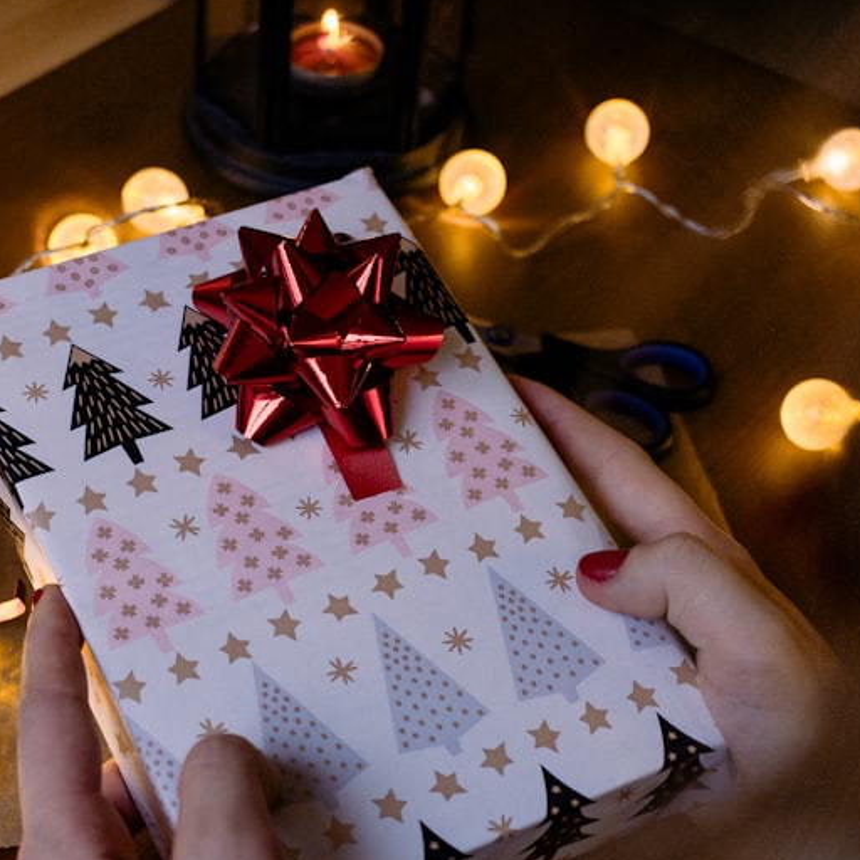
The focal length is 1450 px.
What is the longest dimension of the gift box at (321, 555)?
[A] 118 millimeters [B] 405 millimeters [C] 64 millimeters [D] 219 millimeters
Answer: [D] 219 millimeters
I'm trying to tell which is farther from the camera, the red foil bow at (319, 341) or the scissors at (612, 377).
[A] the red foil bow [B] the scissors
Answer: [B] the scissors
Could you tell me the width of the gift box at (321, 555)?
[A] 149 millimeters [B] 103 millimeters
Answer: [A] 149 millimeters
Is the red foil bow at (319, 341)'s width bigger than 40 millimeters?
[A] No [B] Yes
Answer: [B] Yes
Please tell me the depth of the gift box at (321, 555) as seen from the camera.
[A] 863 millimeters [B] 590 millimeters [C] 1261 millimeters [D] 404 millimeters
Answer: [D] 404 millimeters
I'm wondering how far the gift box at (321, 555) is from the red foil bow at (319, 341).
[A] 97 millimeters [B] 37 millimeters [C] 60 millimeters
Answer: [C] 60 millimeters
